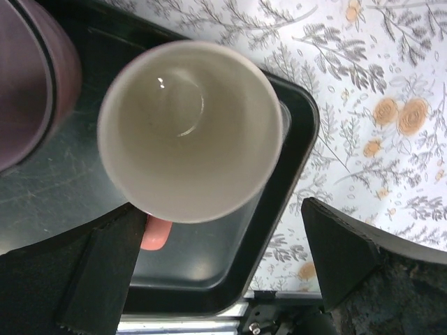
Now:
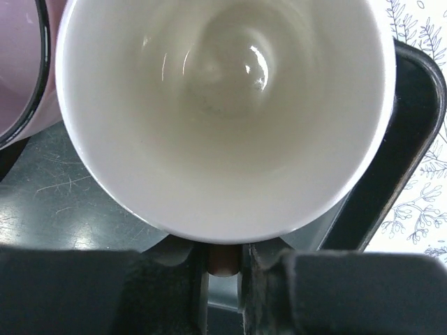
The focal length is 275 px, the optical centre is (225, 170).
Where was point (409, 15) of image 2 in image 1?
[293, 58]
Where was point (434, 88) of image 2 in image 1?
[311, 111]
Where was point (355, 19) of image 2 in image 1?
[250, 89]
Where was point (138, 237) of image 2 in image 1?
hidden
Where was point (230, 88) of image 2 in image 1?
[172, 114]
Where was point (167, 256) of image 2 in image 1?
on the gripper
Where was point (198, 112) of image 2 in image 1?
[150, 133]
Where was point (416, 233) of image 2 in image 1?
hidden
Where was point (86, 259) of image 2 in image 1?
on the gripper
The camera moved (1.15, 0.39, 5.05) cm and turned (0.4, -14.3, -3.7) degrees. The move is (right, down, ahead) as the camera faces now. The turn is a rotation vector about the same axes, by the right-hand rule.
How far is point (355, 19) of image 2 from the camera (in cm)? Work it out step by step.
In image 1: (250, 89)
Lens distortion: small
Corrected for the turn = (250, 89) rotated by (-0.4, 14.3, 3.7) degrees = (328, 91)
Shift in y = 91 − 19 = 72 px
Pixels from centre = 91 − 170 = -79 px
Depth = (focal length × move down − pixels from centre × move ahead) ÷ shift = (275 × 0.39 − (-79) × 5.05) ÷ 72 = (107.25 − (-398.95)) ÷ 72 = 506.2 ÷ 72 = 7.0 cm
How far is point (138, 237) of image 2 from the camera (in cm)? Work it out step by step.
In image 1: hidden, so can't triangulate
Depth by eye ≈ 20.6 cm
